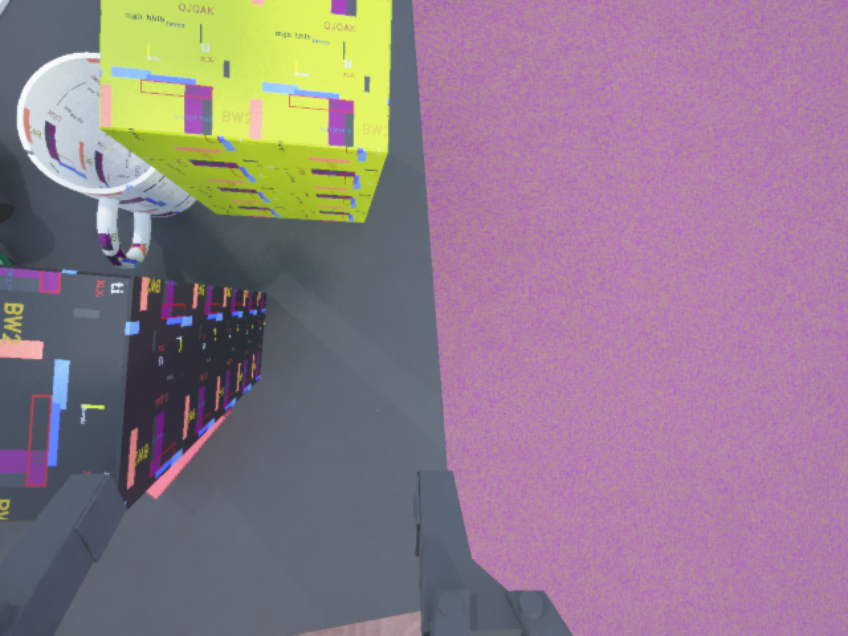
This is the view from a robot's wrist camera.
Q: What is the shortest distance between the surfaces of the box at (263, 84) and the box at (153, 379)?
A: About 2.2 inches
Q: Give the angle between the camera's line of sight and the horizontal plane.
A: About 80 degrees
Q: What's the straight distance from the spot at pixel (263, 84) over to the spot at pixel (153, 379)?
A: About 4.9 inches
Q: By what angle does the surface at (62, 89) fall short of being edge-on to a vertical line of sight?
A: About 1 degree
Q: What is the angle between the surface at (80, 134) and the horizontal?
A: About 88 degrees
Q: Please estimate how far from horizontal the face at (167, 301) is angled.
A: About 90 degrees
